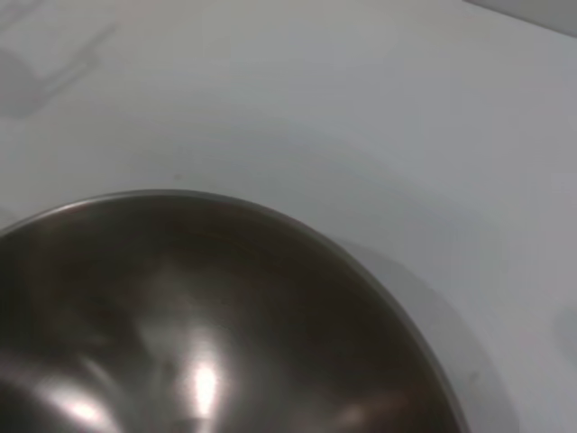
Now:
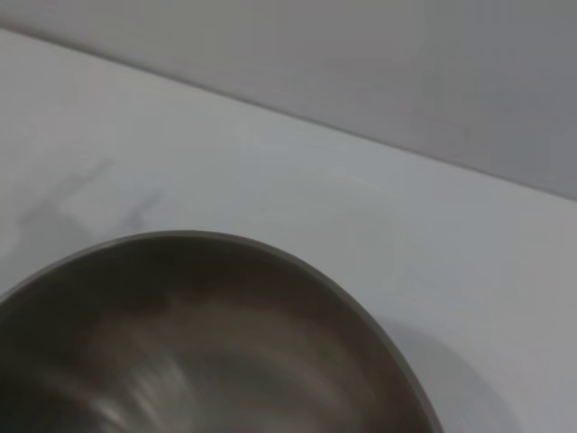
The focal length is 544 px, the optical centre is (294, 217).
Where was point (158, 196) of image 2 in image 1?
[121, 32]
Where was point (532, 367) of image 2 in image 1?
[555, 238]
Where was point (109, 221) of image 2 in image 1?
[64, 60]
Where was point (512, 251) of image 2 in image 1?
[542, 108]
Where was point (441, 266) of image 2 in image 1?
[458, 124]
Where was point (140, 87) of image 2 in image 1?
out of view
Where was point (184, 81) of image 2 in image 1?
out of view
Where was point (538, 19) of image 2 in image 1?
out of view
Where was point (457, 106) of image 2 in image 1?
out of view
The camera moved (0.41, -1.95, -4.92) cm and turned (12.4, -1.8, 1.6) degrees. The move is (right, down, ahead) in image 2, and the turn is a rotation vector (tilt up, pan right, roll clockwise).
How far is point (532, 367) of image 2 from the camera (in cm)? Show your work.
Match in image 1: (555, 238)
Lens distortion: small
Without the rotation = (555, 238) rotated by (-12.4, 1.8, -1.6) degrees = (587, 352)
Disparity in x = 587 - 532 = 55 px
Pixels from centre = 587 - 294 = 293 px
Depth = (focal length * move right - pixels from centre * move ahead) / disparity = (544 * 0.41 - 293 * (-4.92)) / 55 = (223.04 - (-1441.56)) / 55 = 1664.6 / 55 = 30.3 cm
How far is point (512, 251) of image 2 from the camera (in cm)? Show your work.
Match in image 1: (542, 108)
Lens distortion: small
Without the rotation = (542, 108) rotated by (-12.4, 1.8, -1.6) degrees = (556, 219)
Disparity in x = 556 - 512 = 44 px
Pixels from centre = 556 - 294 = 262 px
Depth = (focal length * move right - pixels from centre * move ahead) / disparity = (544 * 0.41 - 262 * (-4.92)) / 44 = (223.04 - (-1289.04)) / 44 = 1512.08 / 44 = 34.4 cm
